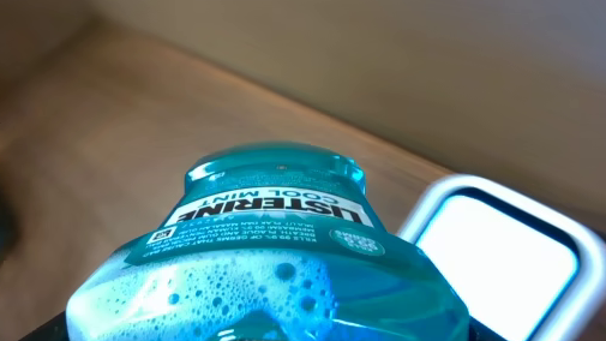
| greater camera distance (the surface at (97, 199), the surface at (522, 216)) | the surface at (97, 199) |
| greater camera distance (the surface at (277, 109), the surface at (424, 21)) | the surface at (277, 109) |
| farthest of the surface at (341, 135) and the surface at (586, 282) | the surface at (341, 135) |
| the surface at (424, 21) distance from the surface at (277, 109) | 22 centimeters |
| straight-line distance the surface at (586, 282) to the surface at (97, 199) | 44 centimeters |
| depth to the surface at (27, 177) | 49 centimeters |
